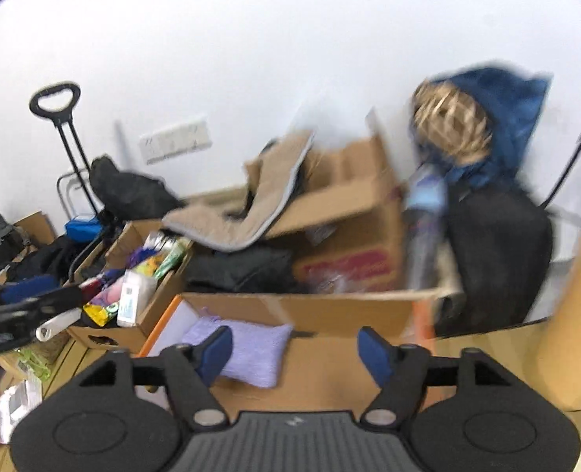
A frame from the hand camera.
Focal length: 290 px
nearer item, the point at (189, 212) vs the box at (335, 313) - the box at (335, 313)
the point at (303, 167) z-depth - 56.6 cm
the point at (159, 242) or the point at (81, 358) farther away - the point at (159, 242)
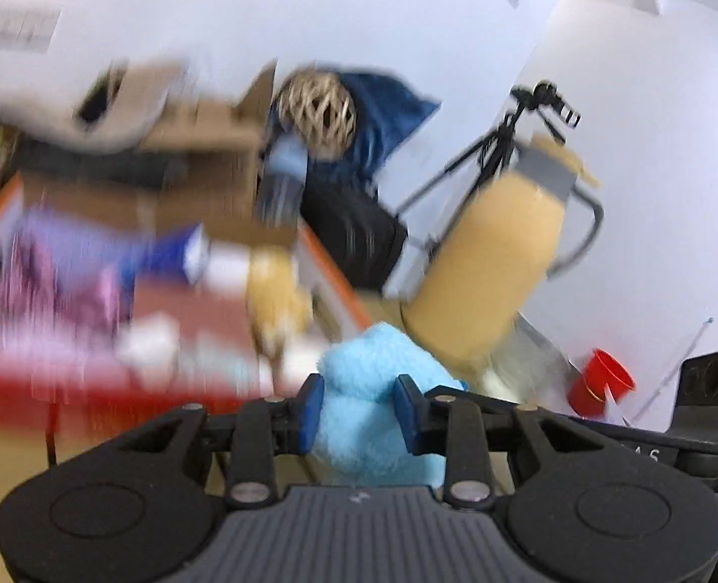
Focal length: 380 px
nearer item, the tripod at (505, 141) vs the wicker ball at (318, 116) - the wicker ball
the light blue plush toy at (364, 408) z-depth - 14.9 cm
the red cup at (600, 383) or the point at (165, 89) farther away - the red cup at (600, 383)
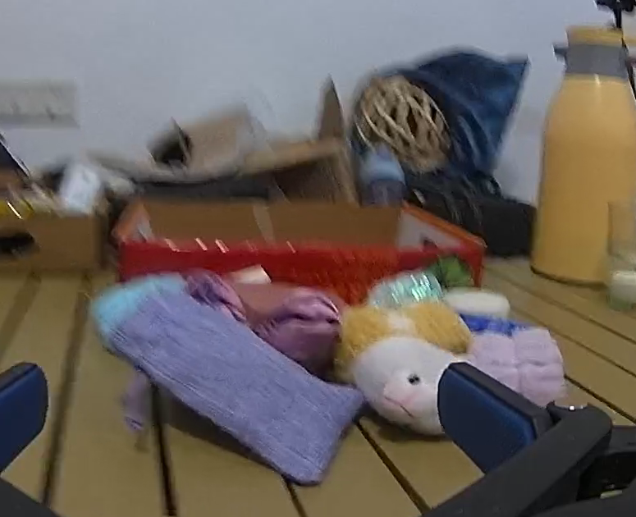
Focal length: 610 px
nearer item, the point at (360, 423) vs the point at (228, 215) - the point at (360, 423)
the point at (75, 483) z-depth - 26.9 cm
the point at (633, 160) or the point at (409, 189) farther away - the point at (409, 189)
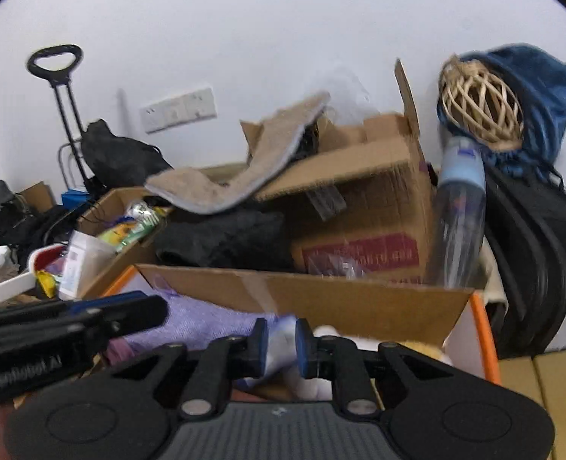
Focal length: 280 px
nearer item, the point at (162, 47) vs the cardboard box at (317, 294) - the cardboard box at (317, 294)
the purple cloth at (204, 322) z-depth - 23.6 cm
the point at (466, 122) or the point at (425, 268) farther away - the point at (466, 122)
